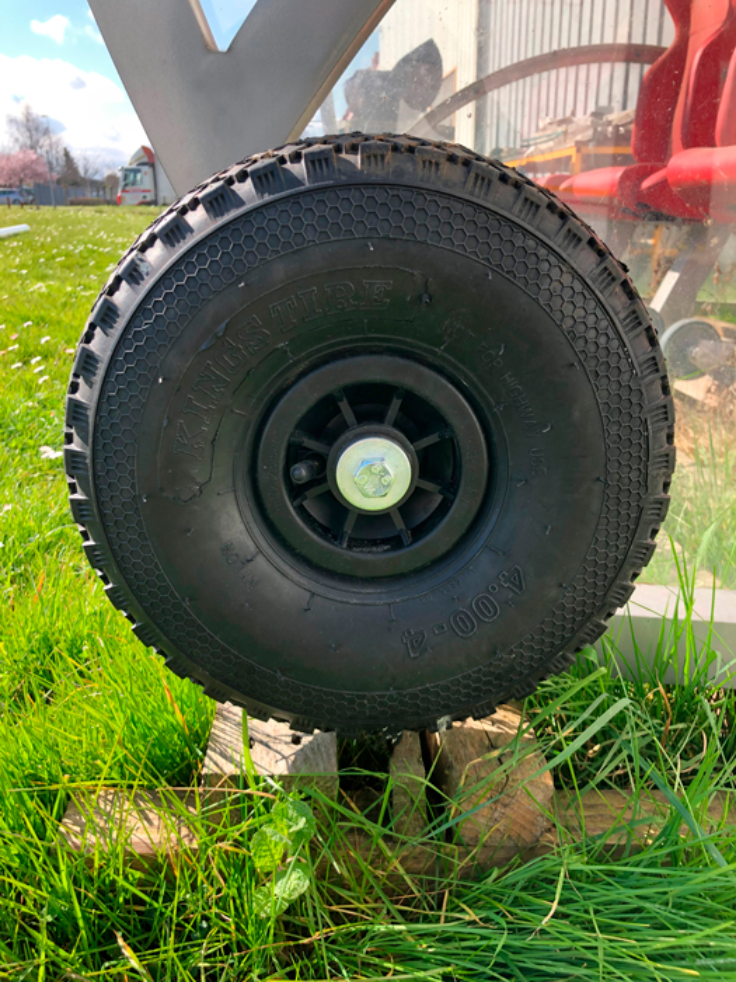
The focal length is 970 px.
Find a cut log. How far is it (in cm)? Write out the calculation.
Pixel: (494, 786)
Opposite edges: (480, 720), (509, 859)
Apparent span = sqrt((509 - 480)**2 + (859 - 720)**2) = 142 px
Actual span ~ 6.9 cm
Distance from the camera = focal length * actual span / apparent span = 970 * 6.9 / 142 = 47.1 cm
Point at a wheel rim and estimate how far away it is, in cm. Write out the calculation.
Pixel: (391, 442)
Opposite edges: (257, 484), (484, 448)
Apparent span = sqrt((484 - 257)**2 + (484 - 448)**2) = 230 px
Actual span ~ 10.3 cm
Distance from the camera = focal length * actual span / apparent span = 970 * 10.3 / 230 = 43.4 cm
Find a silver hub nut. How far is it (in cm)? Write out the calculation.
Pixel: (373, 473)
Opposite edges: (345, 500), (401, 446)
Apparent span = sqrt((401 - 345)**2 + (500 - 446)**2) = 78 px
Actual span ~ 3.4 cm
Distance from the camera = focal length * actual span / apparent span = 970 * 3.4 / 78 = 42.3 cm
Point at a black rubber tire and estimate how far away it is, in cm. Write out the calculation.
Pixel: (432, 312)
Opposite edges: (66, 446), (672, 413)
Apparent span = sqrt((672 - 66)**2 + (446 - 413)**2) = 607 px
Actual span ~ 26.0 cm
Distance from the camera = focal length * actual span / apparent span = 970 * 26.0 / 607 = 41.5 cm
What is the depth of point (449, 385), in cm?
41.8
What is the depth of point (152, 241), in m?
0.407
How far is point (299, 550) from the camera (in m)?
0.437
